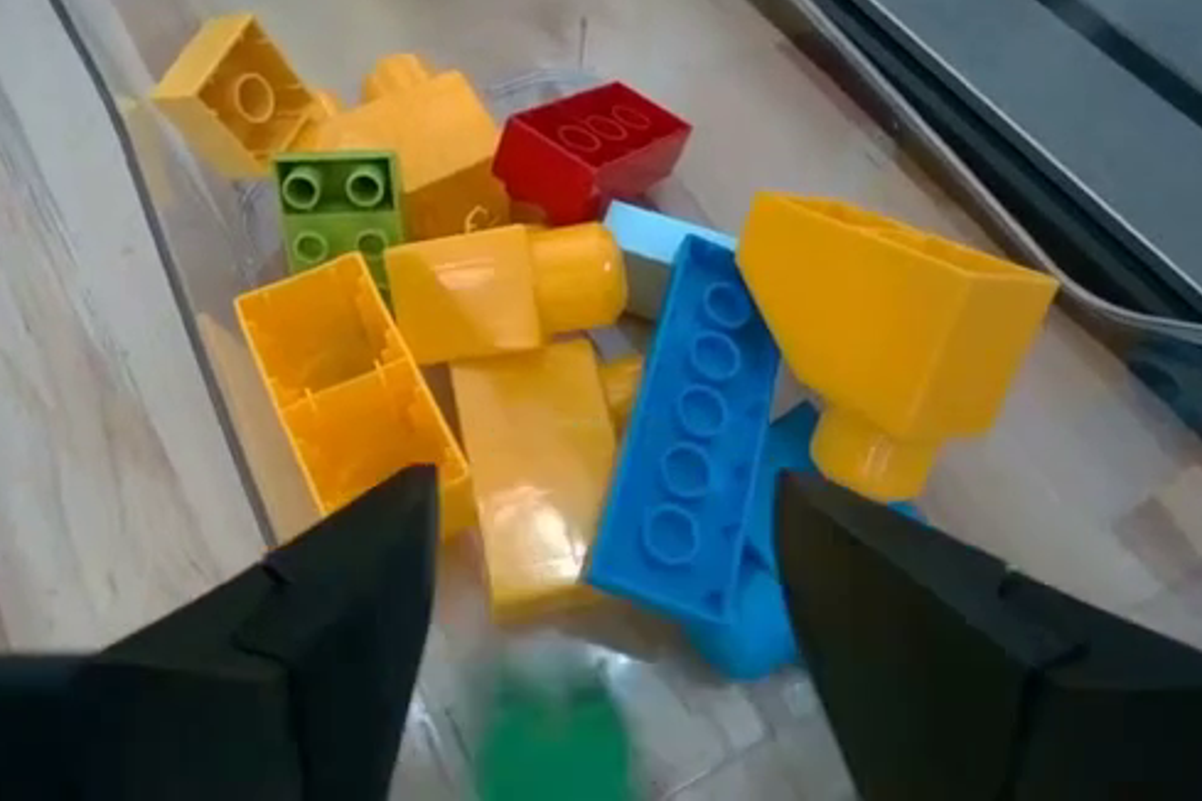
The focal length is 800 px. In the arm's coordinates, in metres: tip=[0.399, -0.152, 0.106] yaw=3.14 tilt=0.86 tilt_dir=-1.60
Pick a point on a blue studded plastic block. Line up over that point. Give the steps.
Blue studded plastic block: at (672, 527)
Going straight down, the gripper lands at: (562, 643)
Error right in the picture ≈ 0.022 m
Error up in the picture ≈ 0.018 m
Picture right, in the arm's axes = (cos(yaw), sin(yaw)) = (cos(3.14), sin(3.14)) = (-1.000, 0.002)
Picture up, in the arm's axes = (-sin(yaw), cos(yaw)) = (-0.002, -1.000)
Move = error right × picture right + error up × picture up = 0.022 × (-1.000, 0.002) + 0.018 × (-0.002, -1.000) = (-0.022, -0.018) m
Goal = tip + move = (0.399, -0.152) + (-0.022, -0.018) = (0.377, -0.170) m
Length of the move = √((-0.022)² + (-0.018)²) = 0.028 m
Lined up to begin with (within 0.02 m)? 0.028 ≥ 0.02, so no
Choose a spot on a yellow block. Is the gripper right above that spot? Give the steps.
Yellow block: at (529, 394)
Going straight down, the gripper lands at: (562, 643)
Error right in the picture ≈ -0.010 m
Error up in the picture ≈ 0.055 m
Picture right, in the arm's axes = (cos(yaw), sin(yaw)) = (cos(3.14), sin(3.14)) = (-1.000, 0.002)
Picture up, in the arm's axes = (-sin(yaw), cos(yaw)) = (-0.002, -1.000)
Move = error right × picture right + error up × picture up = -0.010 × (-1.000, 0.002) + 0.055 × (-0.002, -1.000) = (0.010, -0.055) m
Goal = tip + move = (0.399, -0.152) + (0.010, -0.055) = (0.409, -0.207) m
Length of the move = √(0.010² + (-0.055)²) = 0.056 m
Lined up (within 0.02 m)? 0.056 ≥ 0.02, so no
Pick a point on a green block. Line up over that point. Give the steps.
Green block: at (328, 234)
Going straight down, the gripper lands at: (562, 643)
Error right in the picture ≈ -0.064 m
Error up in the picture ≈ 0.096 m
Picture right, in the arm's axes = (cos(yaw), sin(yaw)) = (cos(3.14), sin(3.14)) = (-1.000, 0.002)
Picture up, in the arm's axes = (-sin(yaw), cos(yaw)) = (-0.002, -1.000)
Move = error right × picture right + error up × picture up = -0.064 × (-1.000, 0.002) + 0.096 × (-0.002, -1.000) = (0.064, -0.096) m
Goal = tip + move = (0.399, -0.152) + (0.064, -0.096) = (0.463, -0.248) m
Length of the move = √(0.064² + (-0.096)²) = 0.115 m
Lined up to begin with (within 0.02 m)? 0.115 ≥ 0.02, so no
